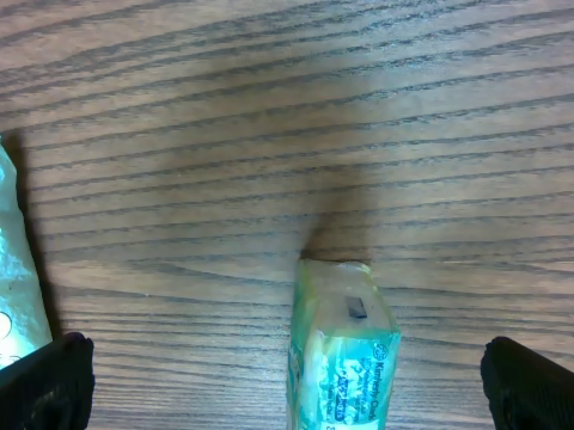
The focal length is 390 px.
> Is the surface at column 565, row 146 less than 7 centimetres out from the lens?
No
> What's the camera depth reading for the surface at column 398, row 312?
Approximately 15.2 centimetres
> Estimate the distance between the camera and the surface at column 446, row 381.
Approximately 15.9 centimetres
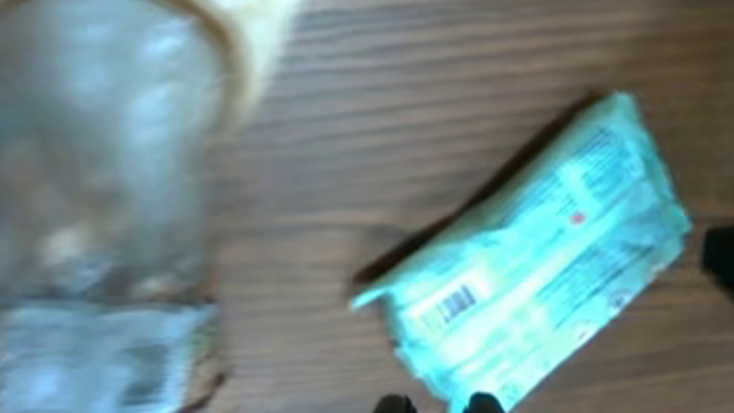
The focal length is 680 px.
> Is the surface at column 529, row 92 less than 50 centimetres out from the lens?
Yes
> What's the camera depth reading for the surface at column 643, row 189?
Approximately 24.8 centimetres
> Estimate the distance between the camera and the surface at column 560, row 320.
Approximately 25.2 centimetres
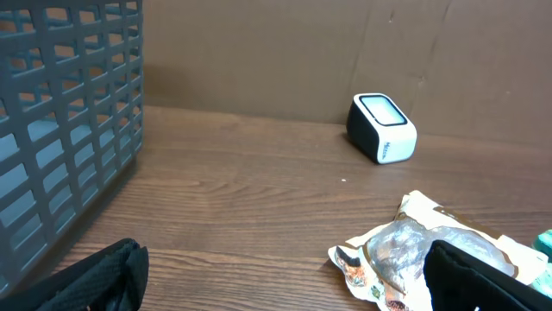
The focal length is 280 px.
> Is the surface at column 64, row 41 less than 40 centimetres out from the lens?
Yes
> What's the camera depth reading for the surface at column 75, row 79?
Approximately 24.2 centimetres
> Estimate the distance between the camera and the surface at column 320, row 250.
Approximately 31.3 centimetres
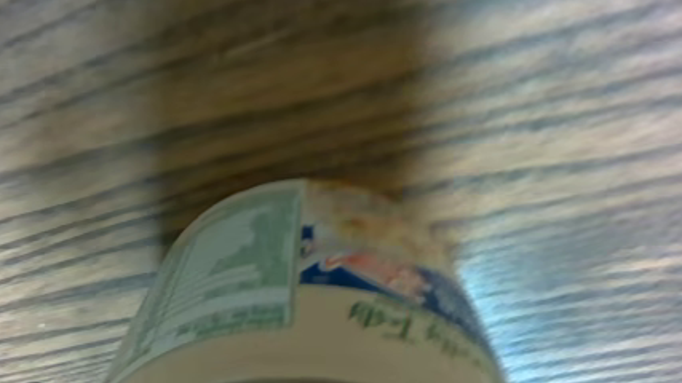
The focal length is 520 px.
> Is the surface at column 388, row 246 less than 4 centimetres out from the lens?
No
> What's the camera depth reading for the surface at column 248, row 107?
Approximately 10.1 centimetres
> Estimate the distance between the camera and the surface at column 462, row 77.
Approximately 10.1 centimetres
